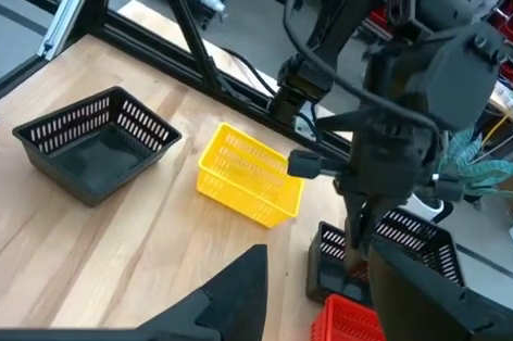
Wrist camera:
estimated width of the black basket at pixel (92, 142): 15.0 cm.
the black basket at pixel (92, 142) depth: 45.8 cm.
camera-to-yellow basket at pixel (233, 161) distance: 56.0 cm.
